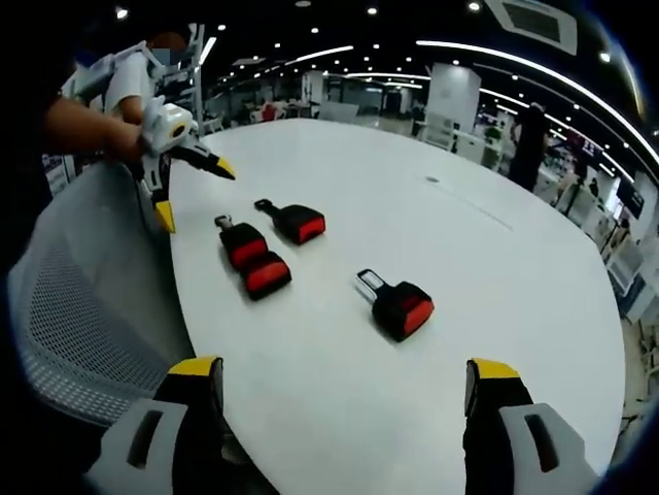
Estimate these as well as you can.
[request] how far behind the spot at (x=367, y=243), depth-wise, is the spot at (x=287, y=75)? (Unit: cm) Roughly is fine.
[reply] about 402 cm
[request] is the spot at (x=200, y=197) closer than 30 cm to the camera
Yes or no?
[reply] no
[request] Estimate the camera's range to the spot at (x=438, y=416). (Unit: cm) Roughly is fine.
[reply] about 14 cm
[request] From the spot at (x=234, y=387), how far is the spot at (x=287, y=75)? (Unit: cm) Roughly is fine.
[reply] about 659 cm
